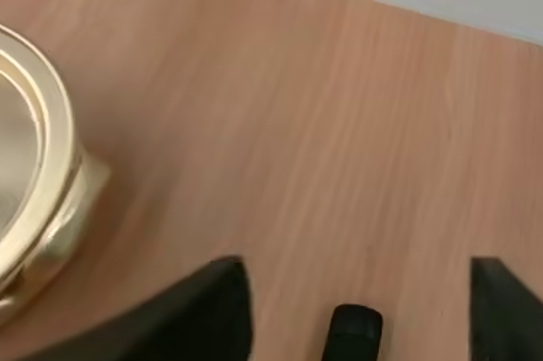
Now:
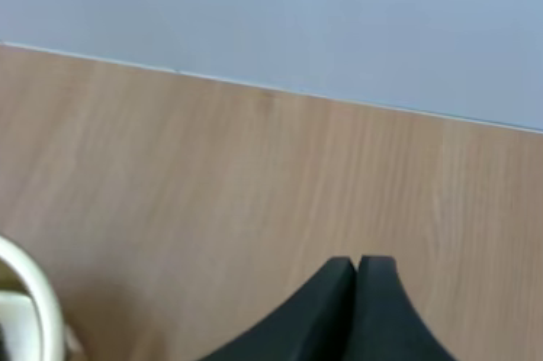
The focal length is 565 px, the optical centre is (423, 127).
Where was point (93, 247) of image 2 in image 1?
[94, 97]
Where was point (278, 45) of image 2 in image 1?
out of view
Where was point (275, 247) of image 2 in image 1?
[286, 116]
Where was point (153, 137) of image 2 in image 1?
[163, 4]
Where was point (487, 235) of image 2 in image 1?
[497, 128]
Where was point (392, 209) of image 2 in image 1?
[406, 96]
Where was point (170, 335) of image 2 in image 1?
[173, 187]
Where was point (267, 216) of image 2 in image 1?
[280, 89]
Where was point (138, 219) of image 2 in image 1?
[144, 77]
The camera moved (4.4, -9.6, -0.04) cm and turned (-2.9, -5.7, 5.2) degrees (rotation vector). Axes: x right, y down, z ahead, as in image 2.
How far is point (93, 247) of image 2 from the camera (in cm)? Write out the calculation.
Match in image 1: (94, 97)
Lens distortion: small
With the camera's turn undone = (94, 97) rotated by (2.9, 5.7, -5.2) degrees = (162, 97)
Disparity in y = 97 - 247 = -150 px
Pixels from centre = 97 - 127 = -30 px
Depth = (focal length · move down - pixels from centre · move ahead) / disparity = (565 · (-9.6) - (-30) · (-0.04)) / (-150) = (-5424 - 1.2) / (-150) = -5425.2 / (-150) = 36.2 cm
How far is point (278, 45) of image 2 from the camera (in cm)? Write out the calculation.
Match in image 1: out of view, so can't triangulate
Estimated depth ≈ 36.8 cm
